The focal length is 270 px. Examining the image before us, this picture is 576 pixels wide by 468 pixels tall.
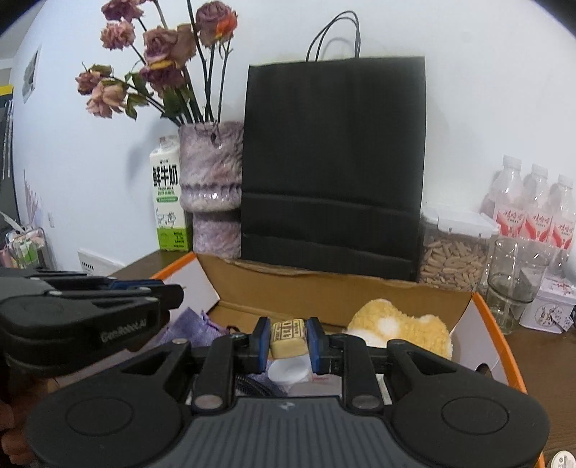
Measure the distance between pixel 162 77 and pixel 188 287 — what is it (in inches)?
11.59

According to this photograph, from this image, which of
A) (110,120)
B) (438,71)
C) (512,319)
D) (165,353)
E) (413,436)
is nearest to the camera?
(413,436)

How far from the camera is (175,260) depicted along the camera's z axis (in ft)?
1.580

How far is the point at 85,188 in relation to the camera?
76.8cm

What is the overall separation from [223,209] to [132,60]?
23.23 inches

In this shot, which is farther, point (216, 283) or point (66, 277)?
point (216, 283)

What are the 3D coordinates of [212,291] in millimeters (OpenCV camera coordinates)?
(-96, 40, 328)

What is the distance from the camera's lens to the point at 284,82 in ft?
1.025

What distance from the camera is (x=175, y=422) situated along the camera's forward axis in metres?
0.046

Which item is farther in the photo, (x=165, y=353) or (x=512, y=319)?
(x=512, y=319)

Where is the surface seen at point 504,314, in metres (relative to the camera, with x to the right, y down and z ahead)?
(0.290, 0.073, 0.268)

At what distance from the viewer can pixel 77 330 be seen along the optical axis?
0.224ft

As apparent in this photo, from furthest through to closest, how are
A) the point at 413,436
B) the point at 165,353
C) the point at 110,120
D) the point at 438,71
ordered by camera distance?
the point at 110,120 → the point at 438,71 → the point at 165,353 → the point at 413,436

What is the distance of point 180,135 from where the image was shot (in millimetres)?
385

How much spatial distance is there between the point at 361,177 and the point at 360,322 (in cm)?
18.8

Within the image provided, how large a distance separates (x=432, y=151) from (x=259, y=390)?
41.3 cm

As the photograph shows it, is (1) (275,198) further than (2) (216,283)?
Yes

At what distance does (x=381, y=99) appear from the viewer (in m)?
0.270

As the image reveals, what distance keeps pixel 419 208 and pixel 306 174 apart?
154mm

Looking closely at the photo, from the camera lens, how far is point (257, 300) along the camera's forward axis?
0.319 metres

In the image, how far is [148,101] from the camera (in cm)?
36.0

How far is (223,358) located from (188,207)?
0.388 m

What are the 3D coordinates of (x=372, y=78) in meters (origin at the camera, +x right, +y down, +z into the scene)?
(0.103, -0.226, 0.265)
